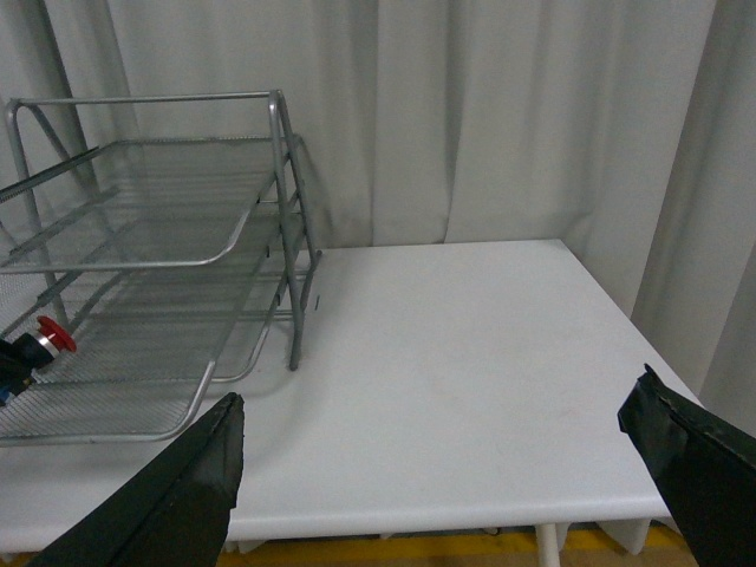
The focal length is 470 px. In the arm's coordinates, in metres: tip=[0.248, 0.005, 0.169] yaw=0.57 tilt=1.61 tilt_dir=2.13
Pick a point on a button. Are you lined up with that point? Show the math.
Button: at (53, 334)
Where the gripper would land, going straight down: below the image
Offset right in the image ~ -0.276 m
Offset up in the image ~ 0.241 m
Image right, in the arm's axes = (cos(yaw), sin(yaw)) = (cos(0.57), sin(0.57)) = (0.842, 0.540)
Image up, in the arm's axes = (-sin(yaw), cos(yaw)) = (-0.540, 0.842)
Move = offset right * image right + offset up * image up = -0.276 * (0.842, 0.540) + 0.241 * (-0.540, 0.842) = (-0.363, 0.054) m
Target = tip + move = (0.248, 0.005) + (-0.363, 0.054) = (-0.115, 0.059) m
Length of the move = sqrt((-0.363)**2 + 0.054**2) = 0.367 m
Lined up (within 0.02 m)? 0.367 >= 0.02, so no
